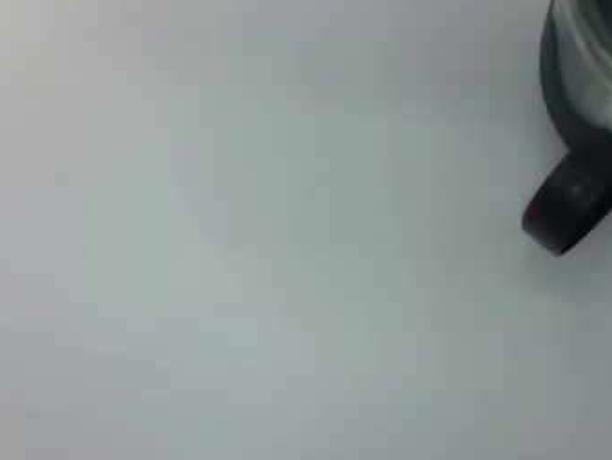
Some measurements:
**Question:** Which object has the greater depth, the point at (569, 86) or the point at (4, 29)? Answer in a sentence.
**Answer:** The more distant is the point at (4, 29).

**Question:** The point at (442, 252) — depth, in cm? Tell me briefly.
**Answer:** Around 25.0 cm.

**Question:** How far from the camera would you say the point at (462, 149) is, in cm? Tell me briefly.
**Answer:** Maybe 26.0 cm.

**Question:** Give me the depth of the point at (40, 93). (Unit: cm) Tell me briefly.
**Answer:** Roughly 26.8 cm.

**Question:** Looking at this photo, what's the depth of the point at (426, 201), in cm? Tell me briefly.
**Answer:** 25.5 cm.

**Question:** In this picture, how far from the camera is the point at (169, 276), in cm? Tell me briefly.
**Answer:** Estimated at 24.9 cm.

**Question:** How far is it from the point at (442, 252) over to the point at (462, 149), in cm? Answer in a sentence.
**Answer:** I get 2.7 cm.

